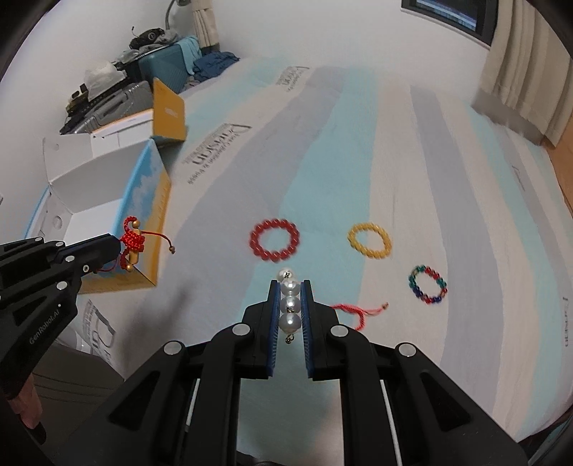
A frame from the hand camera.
Operator: Estimate depth: point 432,249. (in cm) Roughly is fine.
Robot: 32
Operator: Q: distance between point 227,224 and point 173,102 in cm? Roughly is fine.
Robot: 34
Operator: What's the depth of point 227,224 in this frame in cm? Roughly is fine.
Robot: 35
